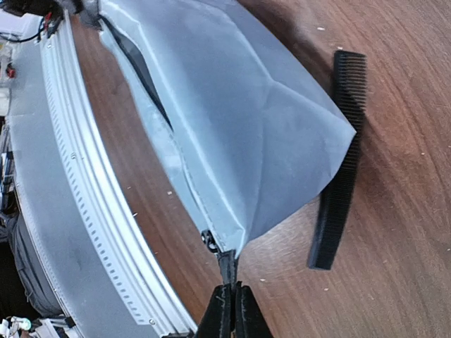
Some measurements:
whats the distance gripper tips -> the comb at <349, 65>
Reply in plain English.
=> Looks like 6.5 inches.
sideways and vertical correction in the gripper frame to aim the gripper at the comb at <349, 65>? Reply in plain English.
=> Move 3.4 inches to the right and 3.8 inches up.
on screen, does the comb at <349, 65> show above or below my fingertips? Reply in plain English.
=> In the image, the comb at <349, 65> is above the fingertips.
